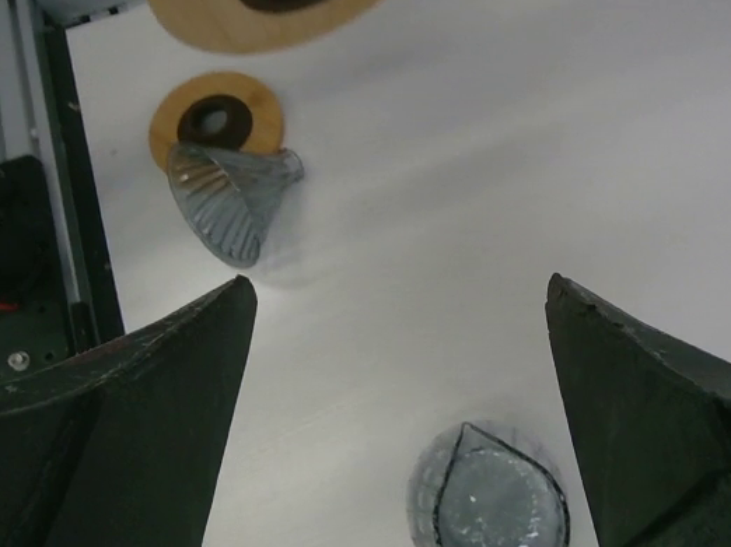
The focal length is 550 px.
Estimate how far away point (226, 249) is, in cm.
45.3
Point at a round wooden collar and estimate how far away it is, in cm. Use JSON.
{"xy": [223, 109], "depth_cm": 49.9}
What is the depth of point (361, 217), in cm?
47.2
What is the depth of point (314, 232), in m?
0.47
